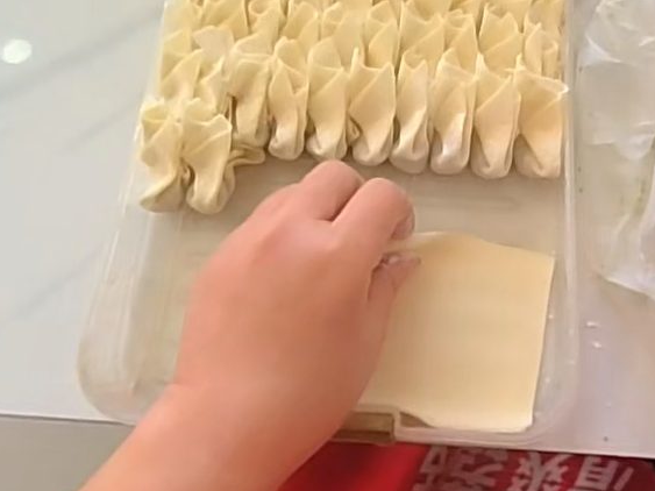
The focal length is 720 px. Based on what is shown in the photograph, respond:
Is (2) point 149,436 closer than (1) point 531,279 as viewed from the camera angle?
Yes

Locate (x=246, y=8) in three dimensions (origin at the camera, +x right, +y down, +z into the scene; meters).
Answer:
(-0.038, -0.113, 0.342)

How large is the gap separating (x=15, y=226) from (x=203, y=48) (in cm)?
11.9

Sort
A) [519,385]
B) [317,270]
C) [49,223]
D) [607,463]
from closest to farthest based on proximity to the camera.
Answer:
[317,270] → [519,385] → [49,223] → [607,463]

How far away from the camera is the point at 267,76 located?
12.90 inches

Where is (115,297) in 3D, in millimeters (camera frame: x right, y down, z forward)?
(-88, 20, 342)

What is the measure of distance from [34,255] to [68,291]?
23 mm

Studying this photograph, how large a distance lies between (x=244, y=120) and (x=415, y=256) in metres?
0.100

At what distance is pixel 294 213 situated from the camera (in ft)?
0.895

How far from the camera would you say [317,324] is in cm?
26.2

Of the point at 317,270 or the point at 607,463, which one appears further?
the point at 607,463

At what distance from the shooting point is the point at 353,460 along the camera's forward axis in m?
0.514

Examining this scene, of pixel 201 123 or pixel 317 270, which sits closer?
pixel 317 270

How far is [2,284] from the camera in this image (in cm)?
36.3

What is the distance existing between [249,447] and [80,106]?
0.207m

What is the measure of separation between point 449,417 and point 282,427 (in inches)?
3.36

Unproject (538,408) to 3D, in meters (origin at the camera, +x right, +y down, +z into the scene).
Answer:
(0.093, 0.071, 0.315)

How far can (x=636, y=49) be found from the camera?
307 mm

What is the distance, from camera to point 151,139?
1.084 ft

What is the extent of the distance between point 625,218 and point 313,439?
0.162m

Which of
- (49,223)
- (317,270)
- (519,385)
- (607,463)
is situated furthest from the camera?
(607,463)

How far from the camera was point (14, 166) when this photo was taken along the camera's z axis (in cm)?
36.7

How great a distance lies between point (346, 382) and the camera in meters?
0.276
